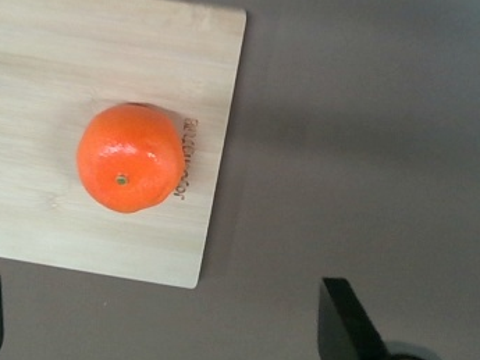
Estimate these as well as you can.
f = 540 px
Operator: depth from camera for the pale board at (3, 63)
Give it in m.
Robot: ~0.397 meters
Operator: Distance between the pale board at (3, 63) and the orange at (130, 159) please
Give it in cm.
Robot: ~12.5 centimeters
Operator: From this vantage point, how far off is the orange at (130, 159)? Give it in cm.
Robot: ~35.8 centimeters
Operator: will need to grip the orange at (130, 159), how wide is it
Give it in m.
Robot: ~0.071 meters
